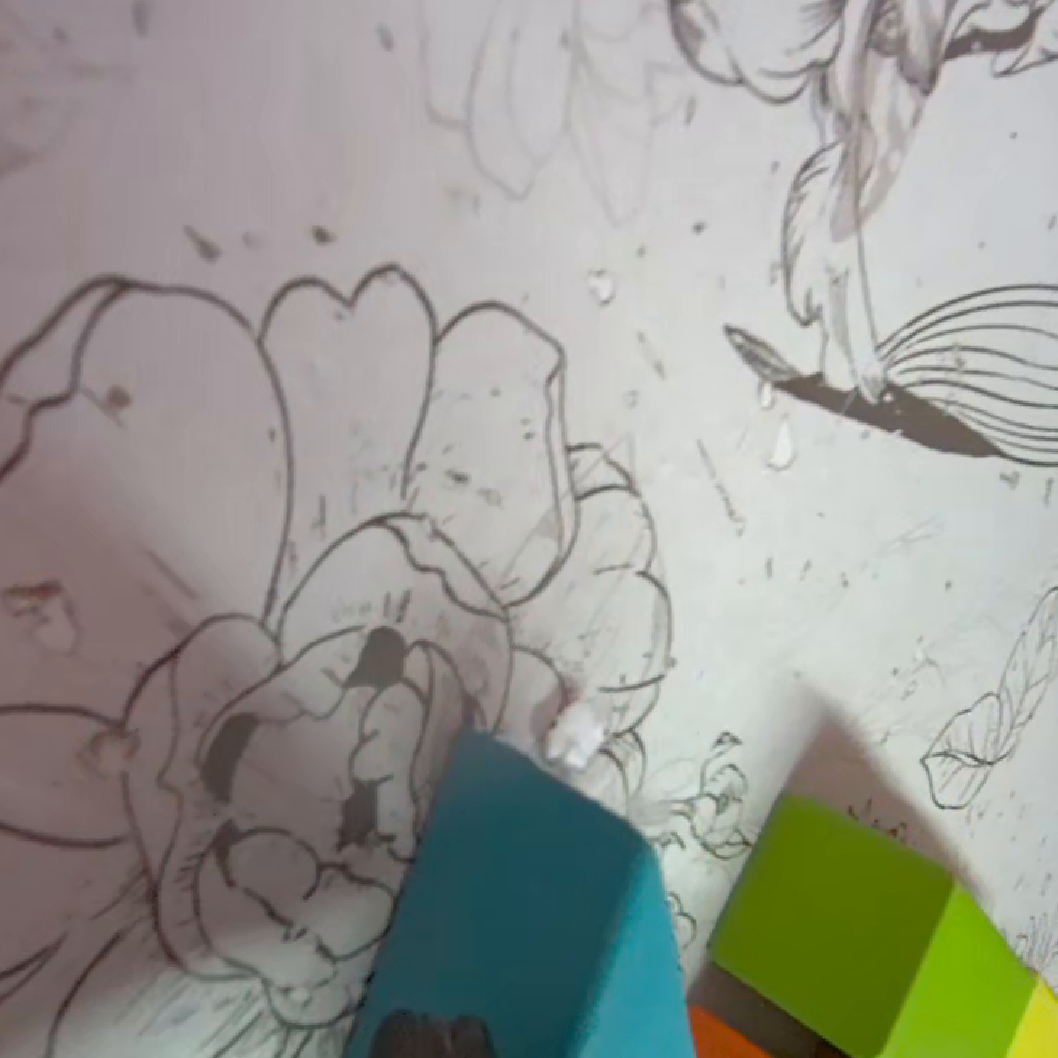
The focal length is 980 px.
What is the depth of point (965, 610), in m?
0.204
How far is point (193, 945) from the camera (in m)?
0.099
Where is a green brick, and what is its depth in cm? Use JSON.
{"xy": [854, 932], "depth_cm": 15.1}
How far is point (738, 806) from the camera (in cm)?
16.2
